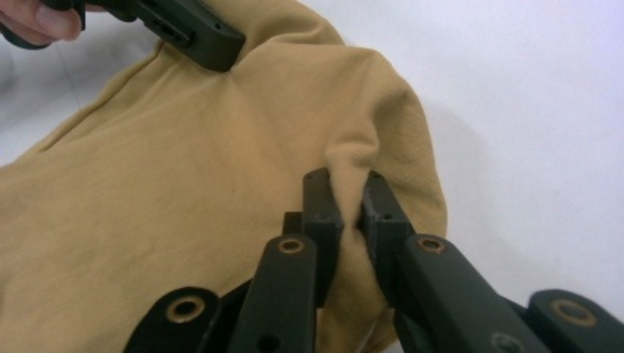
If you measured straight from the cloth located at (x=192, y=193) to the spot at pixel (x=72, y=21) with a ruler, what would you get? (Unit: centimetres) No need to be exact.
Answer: 11 cm
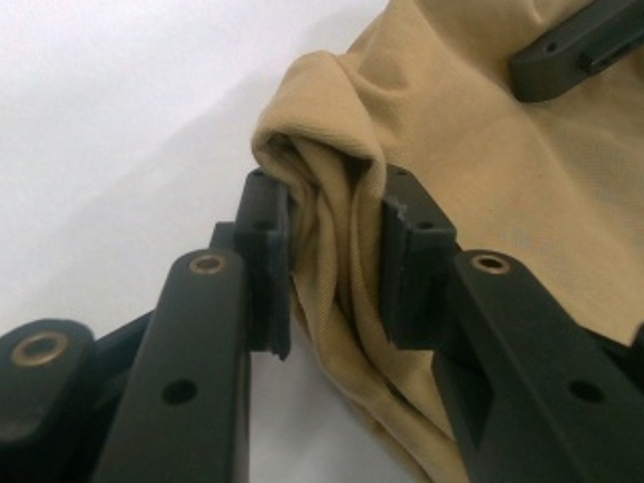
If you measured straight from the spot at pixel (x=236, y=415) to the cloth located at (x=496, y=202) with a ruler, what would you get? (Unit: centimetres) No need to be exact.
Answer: 13 cm
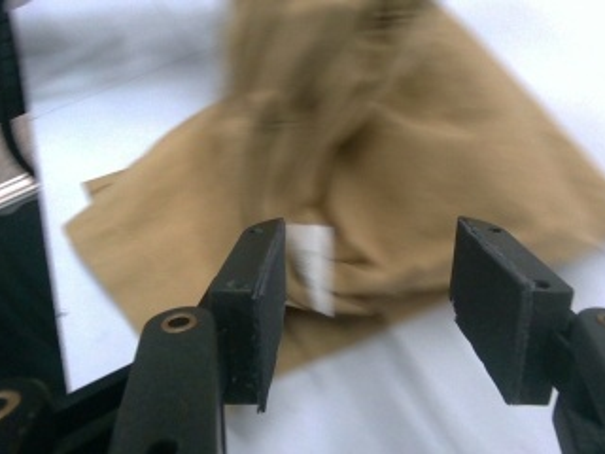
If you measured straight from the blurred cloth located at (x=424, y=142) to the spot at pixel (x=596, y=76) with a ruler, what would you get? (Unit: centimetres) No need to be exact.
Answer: 13 cm
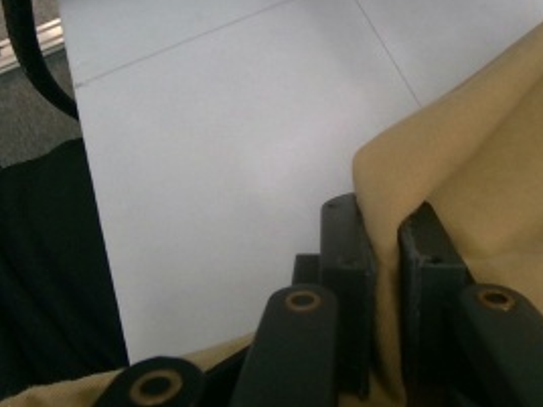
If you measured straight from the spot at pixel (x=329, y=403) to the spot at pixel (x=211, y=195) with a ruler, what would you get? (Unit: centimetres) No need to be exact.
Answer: 10 cm
